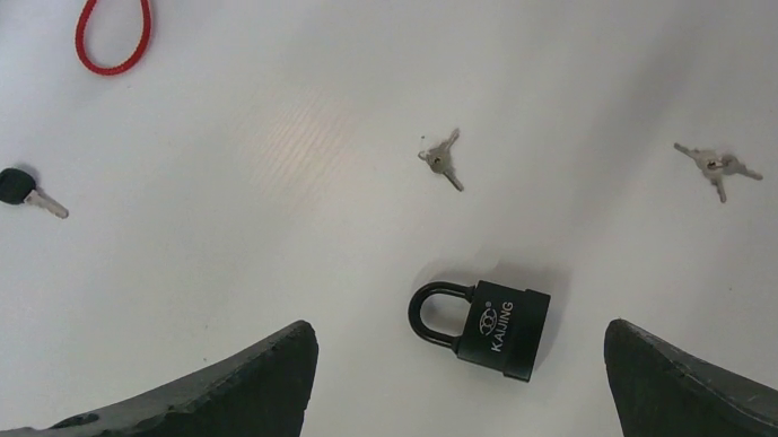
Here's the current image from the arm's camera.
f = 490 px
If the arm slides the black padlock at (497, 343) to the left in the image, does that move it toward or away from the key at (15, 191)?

Toward.

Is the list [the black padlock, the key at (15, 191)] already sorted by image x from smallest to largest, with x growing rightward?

No.

